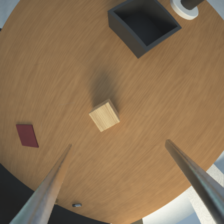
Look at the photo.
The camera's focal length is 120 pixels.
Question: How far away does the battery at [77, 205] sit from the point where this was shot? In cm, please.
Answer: ~38.6 centimetres.

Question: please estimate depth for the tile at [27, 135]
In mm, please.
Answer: ~299 millimetres.

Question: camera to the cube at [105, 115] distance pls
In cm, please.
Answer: ~23.3 centimetres.

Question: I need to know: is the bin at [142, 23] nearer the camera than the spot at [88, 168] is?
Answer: Yes.

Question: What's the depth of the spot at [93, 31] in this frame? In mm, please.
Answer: ~227 millimetres.

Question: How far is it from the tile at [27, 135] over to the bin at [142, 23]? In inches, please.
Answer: ~18.1 inches.

